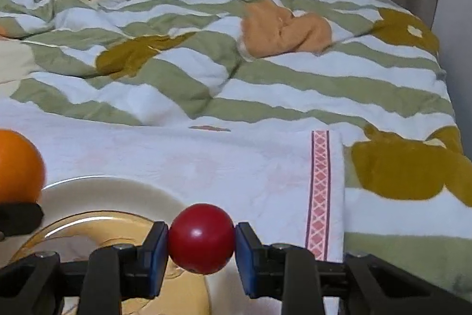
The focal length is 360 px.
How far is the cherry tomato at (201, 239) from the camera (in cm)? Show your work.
Real size ≈ 2.9 cm
Endpoints: (201, 204), (201, 274)
Size in pixels = 274 - 204 = 70 px
Distance from the camera = focal length × real size / size in pixels = 360 × 2.9 / 70 = 14.9 cm
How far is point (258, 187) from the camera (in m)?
0.303
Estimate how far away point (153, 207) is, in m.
0.269
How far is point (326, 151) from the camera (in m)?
0.330
